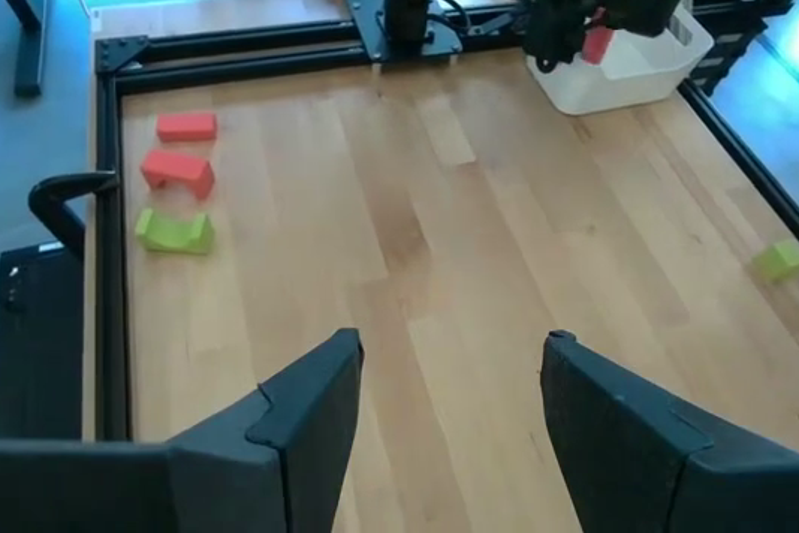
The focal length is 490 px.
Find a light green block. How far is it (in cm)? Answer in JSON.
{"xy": [168, 234], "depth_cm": 46.8}
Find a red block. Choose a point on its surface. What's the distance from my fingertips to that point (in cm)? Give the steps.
Where the fingertips would meet: at (451, 353), depth ~ 11.0 cm
Red block: at (168, 166), depth ~ 49.6 cm
Ahead = object depth - fingertip depth = 49.6 - 11.0 = 38.6 cm
Right of the fingertips ~ -25.5 cm
Down from the fingertips ~ -12.4 cm
Distance = sqrt(ahead**2 + right**2 + down**2) = sqrt(38.6**2 + (-25.5)**2 + (-12.4)**2) = 47.9 cm
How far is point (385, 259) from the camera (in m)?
0.494
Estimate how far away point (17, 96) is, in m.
1.669
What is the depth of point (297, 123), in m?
0.580
